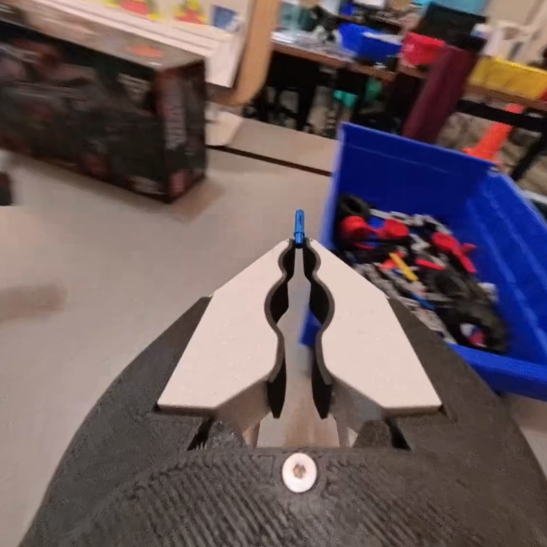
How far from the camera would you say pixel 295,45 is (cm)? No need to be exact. 138
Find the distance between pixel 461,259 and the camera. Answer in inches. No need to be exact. 13
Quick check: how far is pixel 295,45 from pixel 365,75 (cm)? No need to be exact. 37
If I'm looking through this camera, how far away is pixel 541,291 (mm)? 240
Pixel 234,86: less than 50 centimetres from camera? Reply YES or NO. YES
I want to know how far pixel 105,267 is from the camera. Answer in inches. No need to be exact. 11
